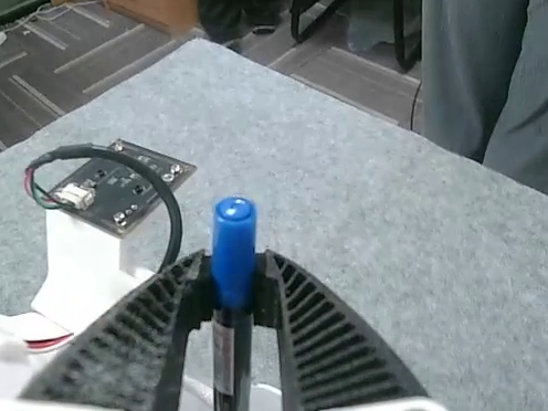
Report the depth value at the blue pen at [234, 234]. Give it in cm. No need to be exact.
~12 cm
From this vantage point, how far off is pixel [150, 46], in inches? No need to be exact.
~76 in
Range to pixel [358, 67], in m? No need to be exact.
~1.73 m
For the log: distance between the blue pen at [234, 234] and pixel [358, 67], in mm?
~1706 mm
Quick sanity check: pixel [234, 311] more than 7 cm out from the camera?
yes
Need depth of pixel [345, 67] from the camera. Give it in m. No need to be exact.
~1.74 m
